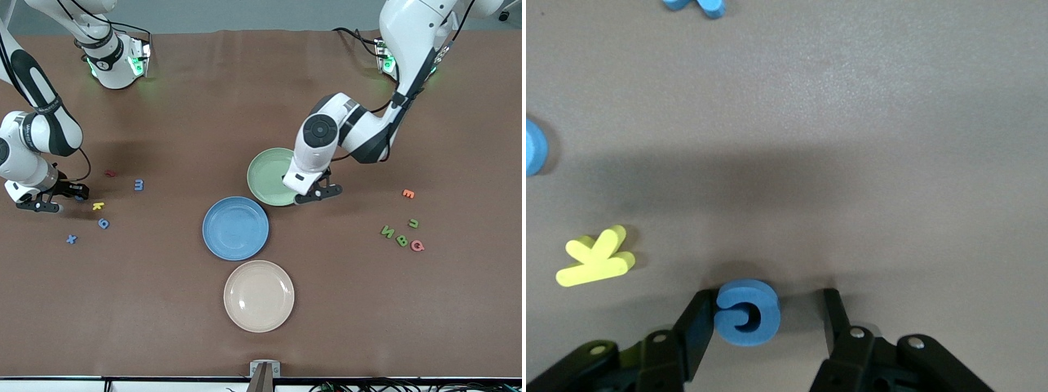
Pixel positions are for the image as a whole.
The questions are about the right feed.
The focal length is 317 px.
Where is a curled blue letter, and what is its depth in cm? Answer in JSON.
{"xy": [747, 311], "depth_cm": 15.0}
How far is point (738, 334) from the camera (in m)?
0.15
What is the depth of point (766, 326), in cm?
14.8
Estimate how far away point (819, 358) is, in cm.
15.8
